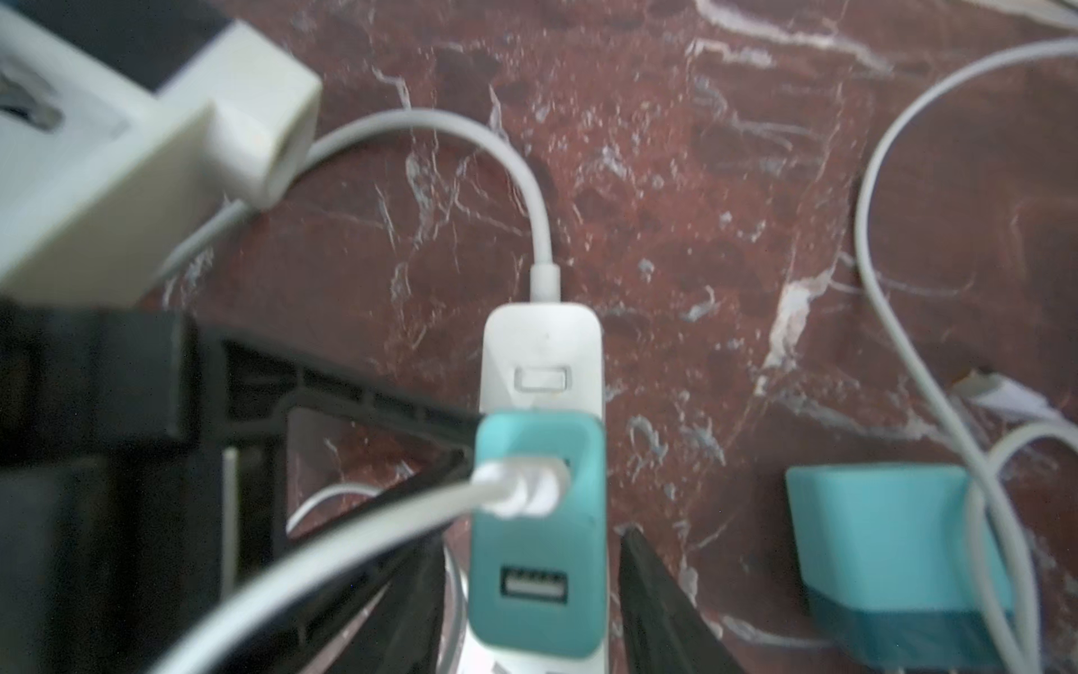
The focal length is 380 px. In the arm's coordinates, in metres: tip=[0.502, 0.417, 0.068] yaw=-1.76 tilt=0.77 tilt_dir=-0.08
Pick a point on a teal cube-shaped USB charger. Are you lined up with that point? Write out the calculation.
Teal cube-shaped USB charger: at (560, 525)
Spot straight below the gripper: (531, 547)
Gap right in the picture ≈ 0.008 m
Gap up in the picture ≈ 0.008 m
Picture right, in the arm's axes = (cos(yaw), sin(yaw)) = (cos(-1.76), sin(-1.76)) = (-0.188, -0.982)
Picture up, in the arm's axes = (-sin(yaw), cos(yaw)) = (0.982, -0.188)
Move = gap right × picture right + gap up × picture up = 0.008 × (-0.188, -0.982) + 0.008 × (0.982, -0.188) = (0.006, -0.009) m
Target = tip + move = (0.502, 0.417) + (0.006, -0.009) = (0.508, 0.408) m
Distance to move = √(0.006² + (-0.009)²) = 0.011 m
Lined up (within 0.02 m)? 0.011 < 0.02, so yes
